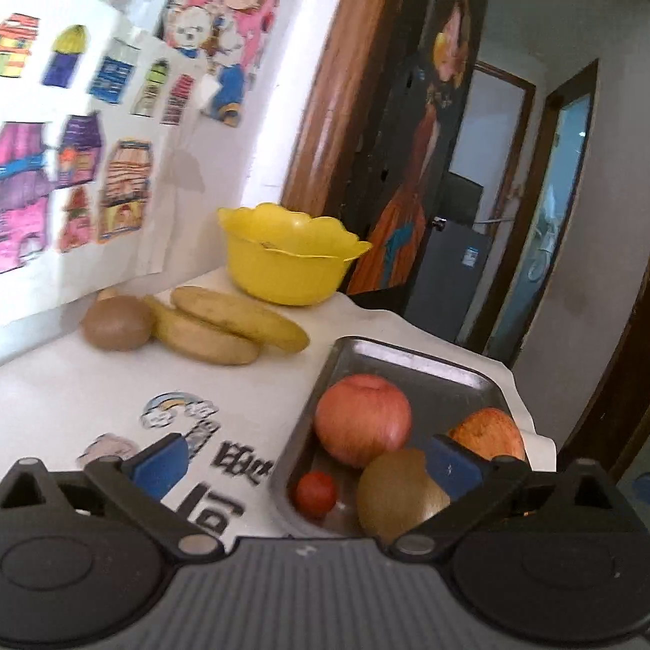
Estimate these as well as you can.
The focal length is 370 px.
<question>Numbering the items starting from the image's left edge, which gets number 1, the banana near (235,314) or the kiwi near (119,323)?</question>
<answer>The kiwi.</answer>
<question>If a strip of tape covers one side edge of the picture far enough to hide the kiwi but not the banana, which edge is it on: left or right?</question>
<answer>Left.</answer>
